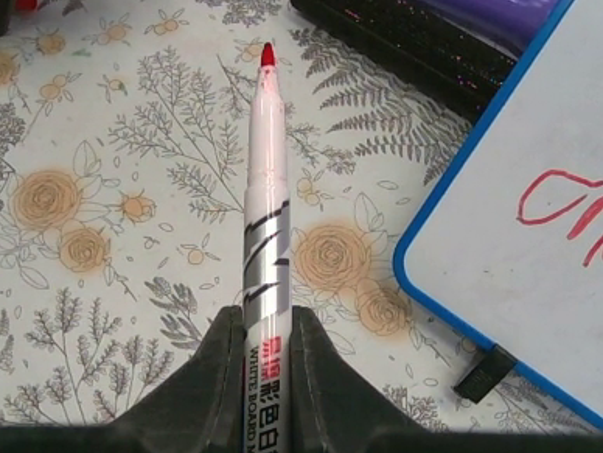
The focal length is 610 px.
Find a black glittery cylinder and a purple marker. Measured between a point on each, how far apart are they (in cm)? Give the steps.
Black glittery cylinder: pixel (386, 25), depth ~ 36.9 cm
Purple marker: pixel (505, 7), depth ~ 37.5 cm
Offset across the image ~ 7.6 cm
Depth offset = 37.5 - 36.9 = 0.6 cm
Straight-line distance = sqrt(offset across the image**2 + depth offset**2) = sqrt(7.6**2 + 0.6**2) = 7.6 cm
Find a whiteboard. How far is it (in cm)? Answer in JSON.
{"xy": [592, 237], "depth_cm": 27.8}
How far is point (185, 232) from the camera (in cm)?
35.1
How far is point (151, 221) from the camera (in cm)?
35.4
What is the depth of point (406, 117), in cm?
38.1
